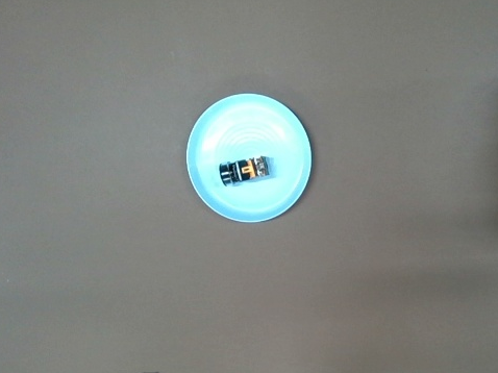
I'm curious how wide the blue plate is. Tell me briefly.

Roughly 18.4 cm.

